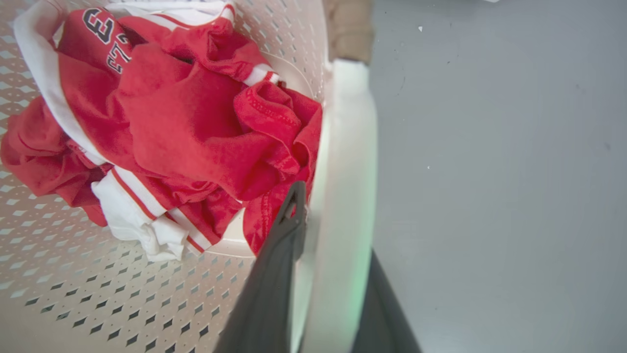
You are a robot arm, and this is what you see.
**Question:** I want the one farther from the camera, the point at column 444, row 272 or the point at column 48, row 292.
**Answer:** point at column 444, row 272

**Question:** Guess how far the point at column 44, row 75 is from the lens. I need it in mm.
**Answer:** 128

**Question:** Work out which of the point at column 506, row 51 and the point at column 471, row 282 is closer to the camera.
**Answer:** point at column 506, row 51

